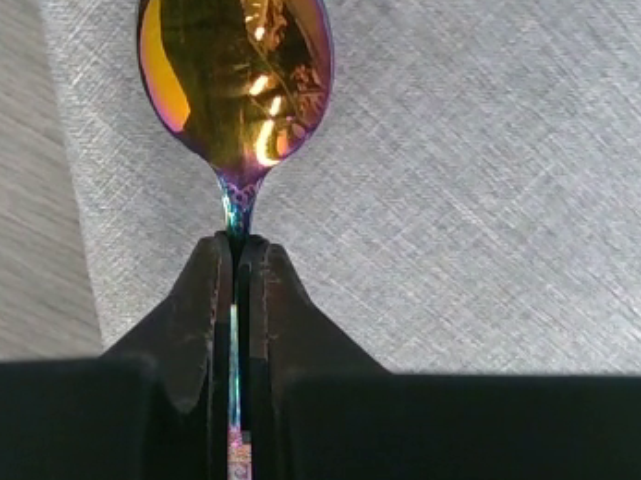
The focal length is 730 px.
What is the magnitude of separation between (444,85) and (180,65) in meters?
0.070

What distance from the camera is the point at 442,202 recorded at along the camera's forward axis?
0.181 meters

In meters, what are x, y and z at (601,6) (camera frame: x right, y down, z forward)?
(0.063, -0.052, 0.163)

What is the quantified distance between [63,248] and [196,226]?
0.034 m

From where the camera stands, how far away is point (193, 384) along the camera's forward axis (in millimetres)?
75

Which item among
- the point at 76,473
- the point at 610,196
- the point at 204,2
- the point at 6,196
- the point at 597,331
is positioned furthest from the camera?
the point at 597,331

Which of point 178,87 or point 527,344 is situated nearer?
point 178,87

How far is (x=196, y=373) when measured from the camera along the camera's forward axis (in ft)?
0.259

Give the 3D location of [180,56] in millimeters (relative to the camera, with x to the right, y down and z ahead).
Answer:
(-24, -31, 118)

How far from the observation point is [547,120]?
0.175 metres

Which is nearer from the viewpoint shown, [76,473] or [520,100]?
[76,473]

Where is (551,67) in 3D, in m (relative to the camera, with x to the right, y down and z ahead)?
(0.053, -0.040, 0.168)

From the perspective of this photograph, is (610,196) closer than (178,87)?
No

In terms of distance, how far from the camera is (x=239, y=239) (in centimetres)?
14.0

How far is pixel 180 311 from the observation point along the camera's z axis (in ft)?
0.329

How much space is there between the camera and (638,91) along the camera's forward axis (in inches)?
6.88

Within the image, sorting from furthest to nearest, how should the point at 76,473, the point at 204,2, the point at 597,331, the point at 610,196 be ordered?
the point at 597,331 → the point at 610,196 → the point at 204,2 → the point at 76,473

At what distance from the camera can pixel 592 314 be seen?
206 millimetres

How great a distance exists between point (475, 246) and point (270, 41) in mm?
92

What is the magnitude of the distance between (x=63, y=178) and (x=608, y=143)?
132mm

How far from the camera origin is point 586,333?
208 millimetres

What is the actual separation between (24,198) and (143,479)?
142 millimetres
